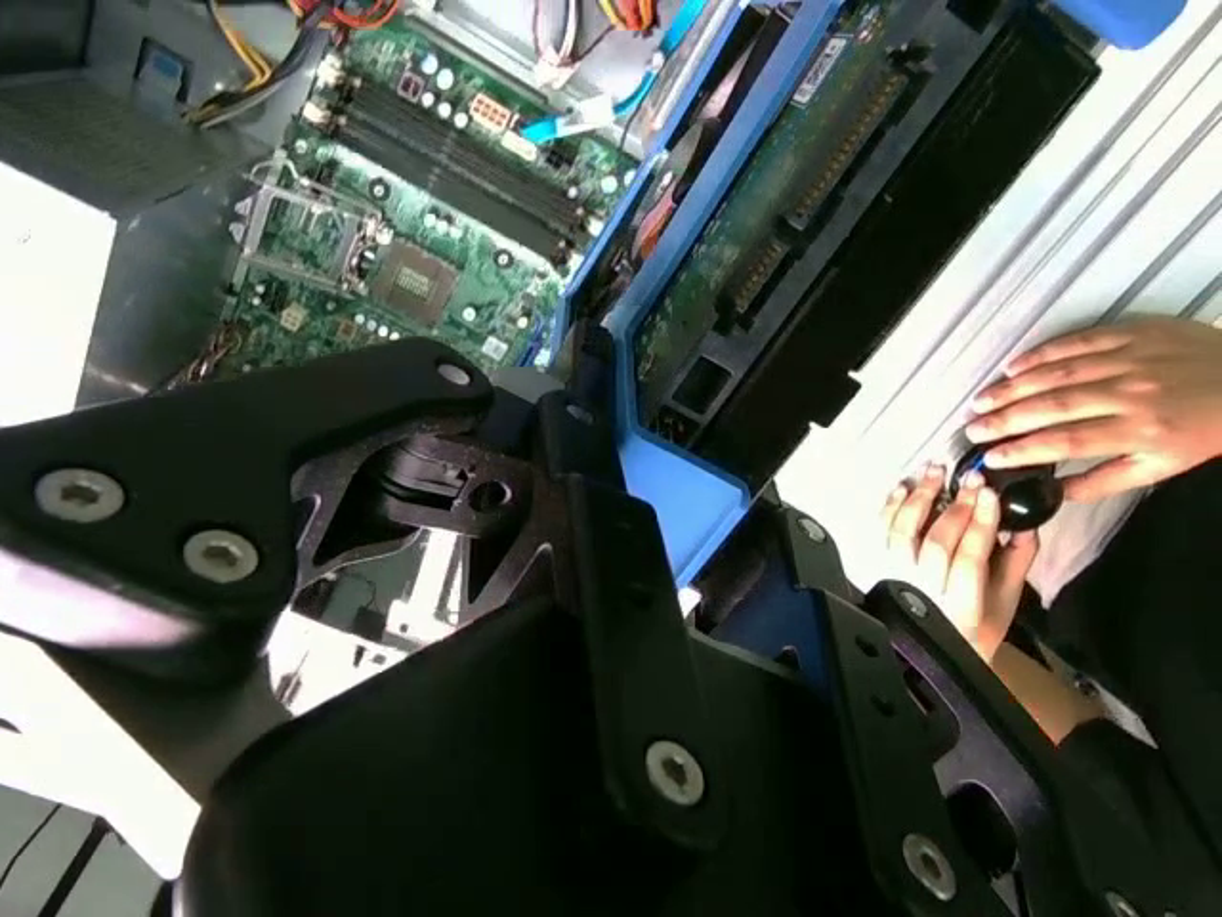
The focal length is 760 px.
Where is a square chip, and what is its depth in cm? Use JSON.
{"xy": [413, 281], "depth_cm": 43.0}
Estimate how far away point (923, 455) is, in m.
0.51
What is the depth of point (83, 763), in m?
0.07
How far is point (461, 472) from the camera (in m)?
0.11
